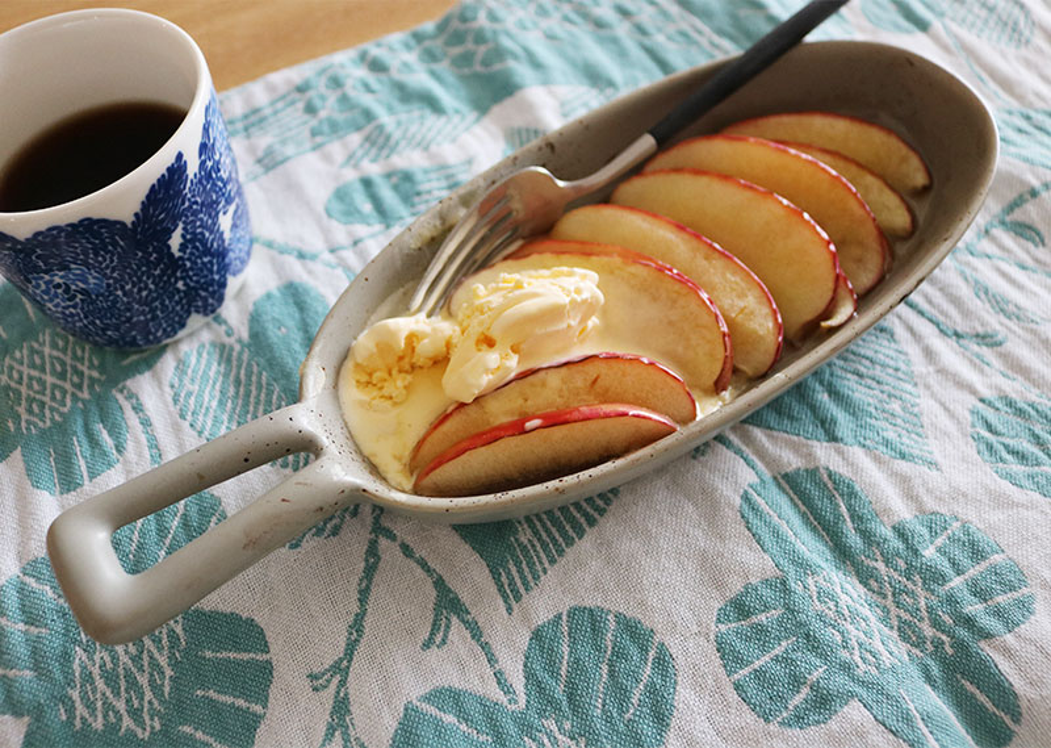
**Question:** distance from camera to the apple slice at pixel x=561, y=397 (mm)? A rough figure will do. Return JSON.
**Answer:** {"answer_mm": 307}

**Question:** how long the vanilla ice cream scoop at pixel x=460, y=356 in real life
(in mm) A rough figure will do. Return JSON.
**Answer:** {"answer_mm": 77}

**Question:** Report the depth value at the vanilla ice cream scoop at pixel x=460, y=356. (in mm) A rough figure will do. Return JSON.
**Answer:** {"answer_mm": 310}

